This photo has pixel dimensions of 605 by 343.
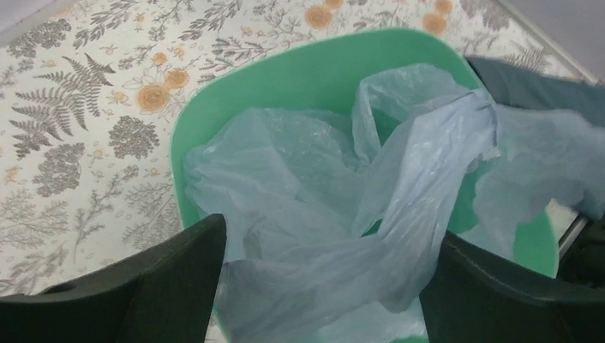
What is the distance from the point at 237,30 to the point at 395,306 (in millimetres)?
490

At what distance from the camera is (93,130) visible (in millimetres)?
474

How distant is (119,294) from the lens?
0.07m

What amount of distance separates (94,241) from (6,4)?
327mm

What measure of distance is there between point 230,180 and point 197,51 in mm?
376

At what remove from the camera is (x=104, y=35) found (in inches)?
20.04

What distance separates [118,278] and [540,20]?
2.364 ft

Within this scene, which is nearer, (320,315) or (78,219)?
(320,315)

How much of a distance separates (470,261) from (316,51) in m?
0.18

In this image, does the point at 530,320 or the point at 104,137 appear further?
the point at 104,137

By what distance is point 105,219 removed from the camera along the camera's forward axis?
1.471 feet

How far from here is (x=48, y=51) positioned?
497 mm

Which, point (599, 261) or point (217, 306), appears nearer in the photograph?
point (217, 306)

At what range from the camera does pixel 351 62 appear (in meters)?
0.25

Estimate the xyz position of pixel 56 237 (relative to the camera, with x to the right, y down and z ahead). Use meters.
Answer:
(-0.283, 0.076, 0.440)

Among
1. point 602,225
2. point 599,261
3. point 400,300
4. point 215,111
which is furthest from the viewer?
point 602,225

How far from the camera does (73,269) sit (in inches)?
17.01

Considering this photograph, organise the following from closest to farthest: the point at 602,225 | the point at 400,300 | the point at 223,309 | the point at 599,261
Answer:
the point at 400,300 < the point at 223,309 < the point at 599,261 < the point at 602,225

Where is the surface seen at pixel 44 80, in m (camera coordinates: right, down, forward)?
(-0.329, -0.117, 0.486)

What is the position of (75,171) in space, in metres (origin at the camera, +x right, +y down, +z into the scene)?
(-0.274, 0.001, 0.460)

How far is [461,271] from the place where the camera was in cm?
9.2

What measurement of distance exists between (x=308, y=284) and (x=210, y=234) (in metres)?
0.04

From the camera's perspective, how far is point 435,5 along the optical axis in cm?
56.5
